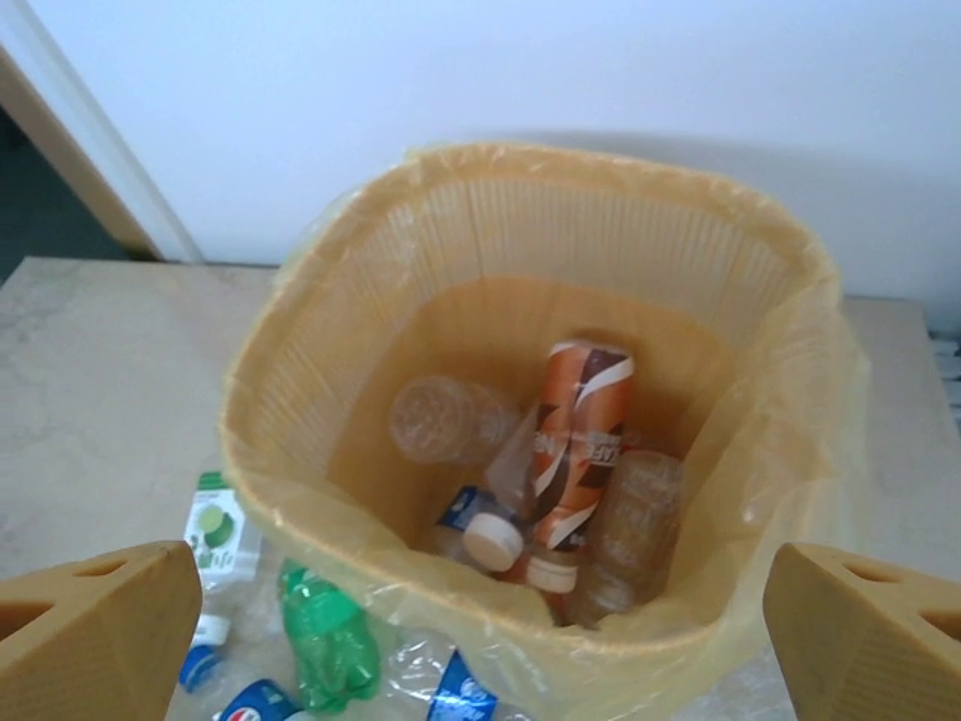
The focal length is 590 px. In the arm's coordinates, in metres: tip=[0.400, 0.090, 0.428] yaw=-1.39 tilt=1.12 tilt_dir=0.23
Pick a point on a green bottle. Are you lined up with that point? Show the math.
Green bottle: pixel (335, 646)
Spot straight below the gripper: (521, 684)
Error right in the image ≈ -0.147 m
Error up in the image ≈ 0.059 m
Image right, in the arm's axes = (cos(yaw), sin(yaw)) = (cos(-1.39), sin(-1.39)) = (0.180, -0.984)
Image up, in the arm's axes = (-sin(yaw), cos(yaw)) = (0.984, 0.180)
Move = error right × image right + error up × image up = -0.147 × (0.180, -0.984) + 0.059 × (0.984, 0.180) = (0.032, 0.155) m
New position = tip + move = (0.400, 0.090) + (0.032, 0.155) = (0.432, 0.245) m
Distance to move = √(0.032² + 0.155²) = 0.158 m
Lined up (within 0.02 m)? 0.158 ≥ 0.02, so no
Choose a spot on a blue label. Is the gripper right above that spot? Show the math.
Blue label: pixel (461, 699)
Spot straight below the gripper: (521, 684)
Error right in the image ≈ -0.054 m
Error up in the image ≈ 0.026 m (as if seen from straight overhead; perspective puts the point's pixel below the landing spot)
Image right, in the arm's axes = (cos(yaw), sin(yaw)) = (cos(-1.39), sin(-1.39)) = (0.180, -0.984)
Image up, in the arm's axes = (-sin(yaw), cos(yaw)) = (0.984, 0.180)
Move = error right × image right + error up × image up = -0.054 × (0.180, -0.984) + 0.026 × (0.984, 0.180) = (0.016, 0.058) m
New position = tip + move = (0.400, 0.090) + (0.016, 0.058) = (0.416, 0.148) m
Distance to move = √(0.016² + 0.058²) = 0.060 m
Lined up (within 0.02 m)? 0.060 ≥ 0.02, so no
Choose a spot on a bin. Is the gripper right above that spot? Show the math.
Bin: pixel (769, 314)
Spot straight below the gripper: (521, 684)
Error right in the image ≈ 0.122 m
Error up in the image ≈ 0.155 m
Image right, in the arm's axes = (cos(yaw), sin(yaw)) = (cos(-1.39), sin(-1.39)) = (0.180, -0.984)
Image up, in the arm's axes = (-sin(yaw), cos(yaw)) = (0.984, 0.180)
Move = error right × image right + error up × image up = 0.122 × (0.180, -0.984) + 0.155 × (0.984, 0.180) = (0.174, -0.092) m
New position = tip + move = (0.400, 0.090) + (0.174, -0.092) = (0.574, -0.002) m
Distance to move = √(0.174² + (-0.092)²) = 0.197 m
Lined up (within 0.02 m)? 0.197 ≥ 0.02, so no
